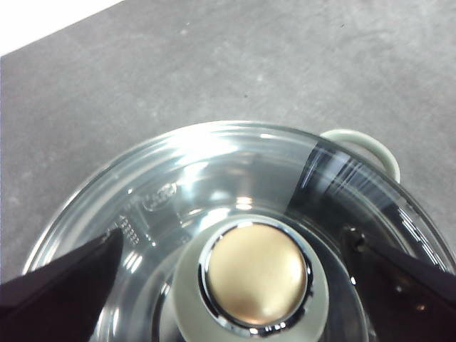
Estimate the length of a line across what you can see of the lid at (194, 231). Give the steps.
Real span: about 24.2 cm
Endpoints: (45, 231), (437, 231)
Apparent span = 437 - 45 = 392 px
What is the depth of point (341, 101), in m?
0.439
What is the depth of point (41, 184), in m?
0.367
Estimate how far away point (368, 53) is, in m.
0.493
